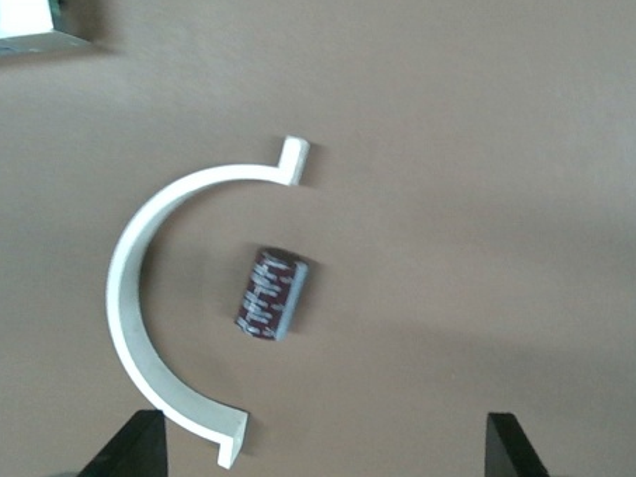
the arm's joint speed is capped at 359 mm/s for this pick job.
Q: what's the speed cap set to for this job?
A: 359 mm/s
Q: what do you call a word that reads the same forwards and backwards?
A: a palindrome
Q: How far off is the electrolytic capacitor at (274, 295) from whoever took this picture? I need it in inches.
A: ~11.8 inches
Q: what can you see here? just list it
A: white curved bracket, dark capacitor, part of a white object, two black gripper tips
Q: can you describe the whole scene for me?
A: a white c-shaped piece with a tab at each end lies on a plain brownish-grey surface, with a small dark cylindrical capacitor inside its curve. part of a white object pokes in at the top left corner. two black gripper fingers show along the bottom edge.
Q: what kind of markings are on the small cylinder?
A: it has rows of pale, text-like printing on a dark reddish-brown wrap, with a light stripe down one side.
